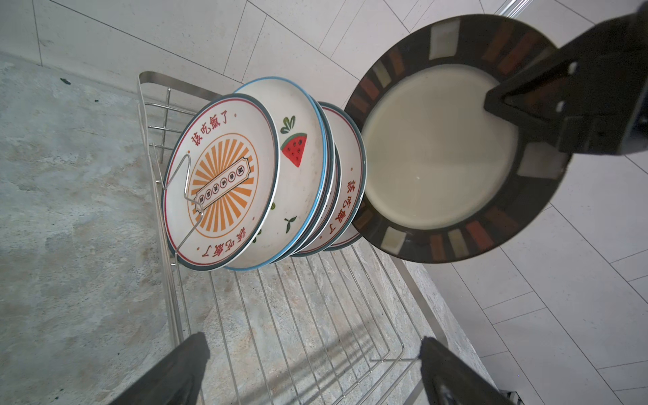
Could you work out how far sideways the hand must move to line up with the prongs at [187, 177]?
Answer: 6 in left
how far is the prongs at [187, 177] in front of gripper along the direction its pointing
Answer: About 8 in
Tell me the sideways distance I'd have to cover to line up with the plates at [224, 182].
Answer: 4 in left
Which way is the dark mosaic-rimmed plate at [438, 155] from the gripper, left or right?
Answer: Right
After going 2.9 in forward, am I still short of the dark mosaic-rimmed plate at [438, 155]?
Answer: Yes
How far is it, along the gripper's heading, from the fingertips to the plates at [224, 182]?
Answer: About 7 in
